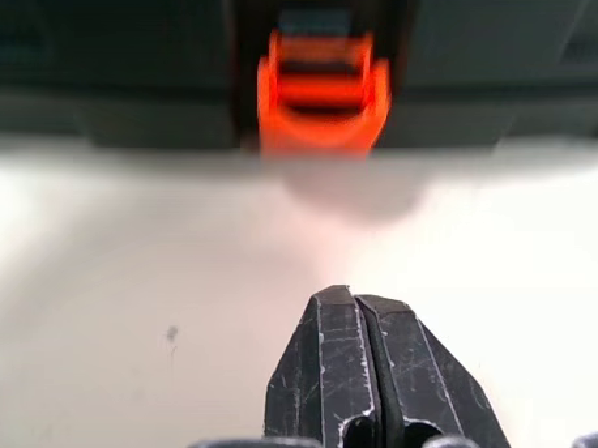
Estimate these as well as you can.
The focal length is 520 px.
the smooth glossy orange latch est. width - 0.031 m
